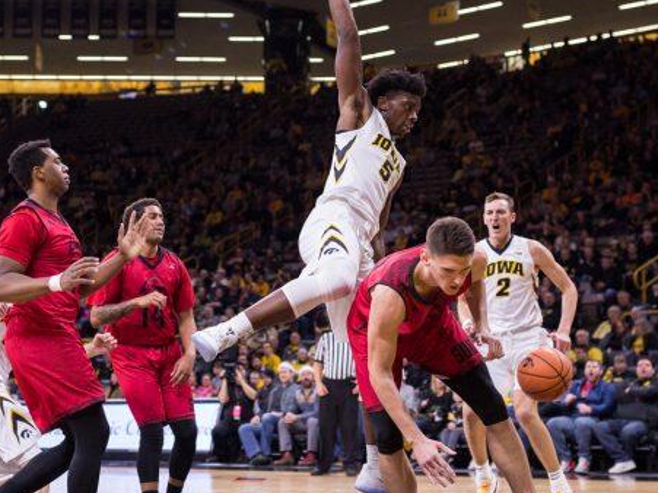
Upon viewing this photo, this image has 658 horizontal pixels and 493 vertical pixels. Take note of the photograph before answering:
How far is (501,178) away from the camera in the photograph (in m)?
24.8

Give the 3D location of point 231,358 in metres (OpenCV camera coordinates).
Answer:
(-1.44, 1.64, 19.38)

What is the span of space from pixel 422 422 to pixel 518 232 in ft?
23.8

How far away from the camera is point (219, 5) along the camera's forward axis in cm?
3216

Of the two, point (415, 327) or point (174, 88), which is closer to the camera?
point (415, 327)

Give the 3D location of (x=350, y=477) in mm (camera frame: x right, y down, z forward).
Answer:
(230, 2551, 14781)

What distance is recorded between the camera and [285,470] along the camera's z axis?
52.9 ft

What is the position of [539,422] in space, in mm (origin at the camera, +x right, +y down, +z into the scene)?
(1261, 1058, 8165)

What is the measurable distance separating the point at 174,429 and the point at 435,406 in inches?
311

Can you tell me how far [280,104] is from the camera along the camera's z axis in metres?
31.3

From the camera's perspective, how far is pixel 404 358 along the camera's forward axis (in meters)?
6.39

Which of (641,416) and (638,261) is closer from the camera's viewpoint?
(641,416)

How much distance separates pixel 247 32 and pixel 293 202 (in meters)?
7.95

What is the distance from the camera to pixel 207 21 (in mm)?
32870

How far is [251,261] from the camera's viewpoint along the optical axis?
78.3ft

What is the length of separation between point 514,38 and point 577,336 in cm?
1824

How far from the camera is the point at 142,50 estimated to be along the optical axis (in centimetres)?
3341

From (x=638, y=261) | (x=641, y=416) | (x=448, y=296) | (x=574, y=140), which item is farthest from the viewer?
(x=574, y=140)

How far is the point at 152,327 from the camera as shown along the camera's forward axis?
25.6 feet

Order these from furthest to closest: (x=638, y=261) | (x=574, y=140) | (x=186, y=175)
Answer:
(x=186, y=175)
(x=574, y=140)
(x=638, y=261)

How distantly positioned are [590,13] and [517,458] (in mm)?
26028

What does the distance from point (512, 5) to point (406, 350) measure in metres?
25.3

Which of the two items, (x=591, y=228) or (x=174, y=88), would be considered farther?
(x=174, y=88)
